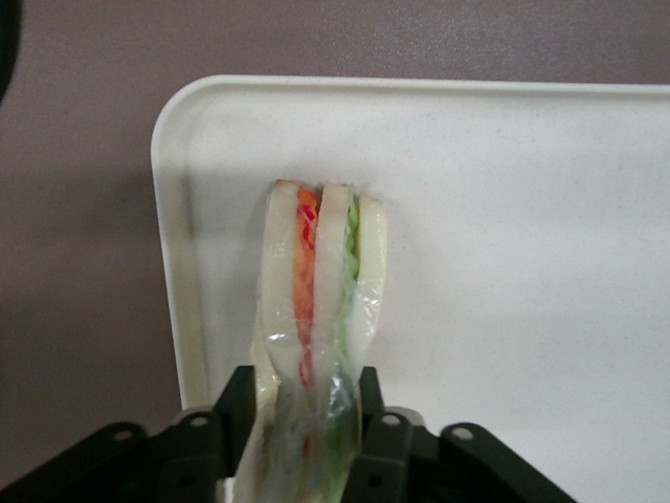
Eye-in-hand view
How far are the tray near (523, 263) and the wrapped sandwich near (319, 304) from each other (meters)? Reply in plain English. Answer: distance from the tray near (523, 263) to the wrapped sandwich near (319, 304) is roughly 0.113 m
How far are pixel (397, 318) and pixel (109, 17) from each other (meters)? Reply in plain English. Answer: distance from pixel (397, 318) to pixel (109, 17) is roughly 0.184 m
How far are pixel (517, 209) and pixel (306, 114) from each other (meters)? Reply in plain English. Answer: distance from pixel (517, 209) to pixel (306, 114) is roughly 0.106 m
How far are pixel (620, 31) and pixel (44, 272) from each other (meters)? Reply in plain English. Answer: distance from pixel (620, 31) to pixel (44, 272) is roughly 0.284 m
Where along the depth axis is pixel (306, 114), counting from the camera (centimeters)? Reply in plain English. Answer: Pixel (306, 114) appears at a camera distance of 17.6 cm.
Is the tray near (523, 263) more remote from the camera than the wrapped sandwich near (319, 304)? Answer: yes
